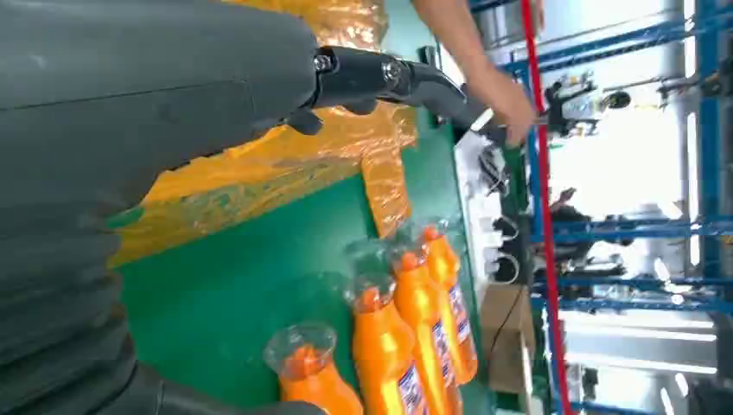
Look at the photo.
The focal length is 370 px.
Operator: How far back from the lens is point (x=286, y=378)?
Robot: 309 millimetres.
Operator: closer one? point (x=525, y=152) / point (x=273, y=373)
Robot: Point (x=273, y=373).
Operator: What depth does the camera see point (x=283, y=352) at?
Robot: 316 millimetres.
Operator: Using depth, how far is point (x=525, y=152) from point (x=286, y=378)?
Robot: 2345 millimetres.
